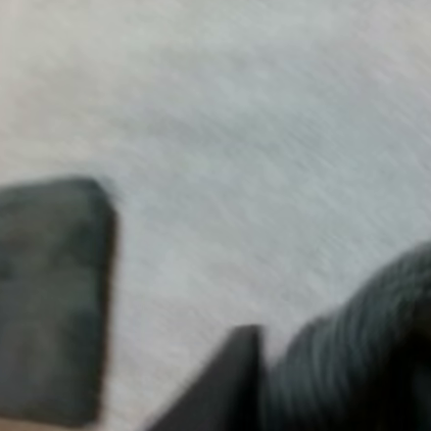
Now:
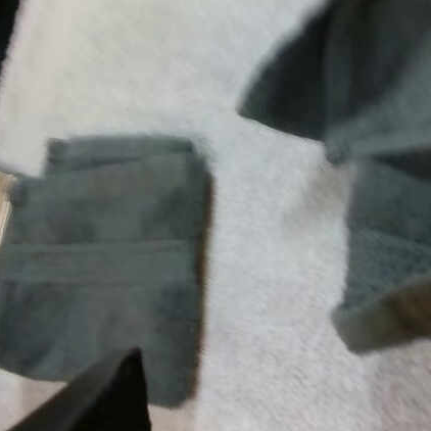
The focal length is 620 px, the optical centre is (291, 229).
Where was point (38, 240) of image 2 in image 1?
out of view
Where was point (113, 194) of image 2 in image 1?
[30, 233]
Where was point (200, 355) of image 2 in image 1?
[103, 379]
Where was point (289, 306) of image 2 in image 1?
[181, 323]
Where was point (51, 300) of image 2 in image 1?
out of view
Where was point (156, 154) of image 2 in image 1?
[69, 195]
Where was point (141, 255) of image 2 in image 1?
[51, 287]
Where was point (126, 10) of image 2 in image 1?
[52, 76]
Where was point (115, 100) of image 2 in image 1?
[40, 153]
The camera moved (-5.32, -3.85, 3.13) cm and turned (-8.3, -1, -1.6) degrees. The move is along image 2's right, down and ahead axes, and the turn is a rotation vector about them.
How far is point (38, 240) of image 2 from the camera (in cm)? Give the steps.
In image 1: out of view, so can't triangulate
Depth by eye: about 38.3 cm
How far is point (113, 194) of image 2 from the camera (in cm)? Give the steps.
In image 1: (30, 233)
Lens distortion: small
With the camera's turn undone = (30, 233) rotated by (8.3, 1, 1.6) degrees = (41, 136)
Disparity in x = 41 - 113 = -72 px
Pixels from centre = 41 - 291 = -250 px
Depth = (focal length * move right - pixels from centre * move ahead) / disparity = (620 * (-5.32) - (-250) * 3.13) / (-72) = (-3298.4 - (-782.5)) / (-72) = -2515.9 / (-72) = 34.9 cm
